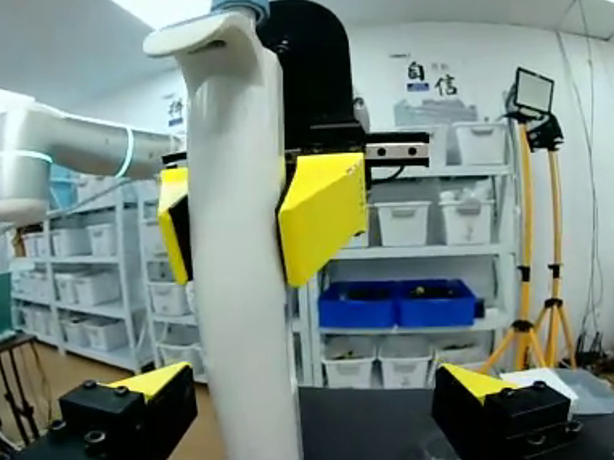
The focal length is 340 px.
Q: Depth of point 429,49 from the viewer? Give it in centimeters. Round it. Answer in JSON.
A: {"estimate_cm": 214}
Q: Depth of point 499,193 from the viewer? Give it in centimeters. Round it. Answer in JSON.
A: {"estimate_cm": 187}
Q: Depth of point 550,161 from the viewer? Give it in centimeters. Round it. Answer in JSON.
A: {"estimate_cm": 159}
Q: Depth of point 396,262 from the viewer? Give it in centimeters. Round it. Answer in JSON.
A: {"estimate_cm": 226}
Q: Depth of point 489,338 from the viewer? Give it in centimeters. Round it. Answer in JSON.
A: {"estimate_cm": 193}
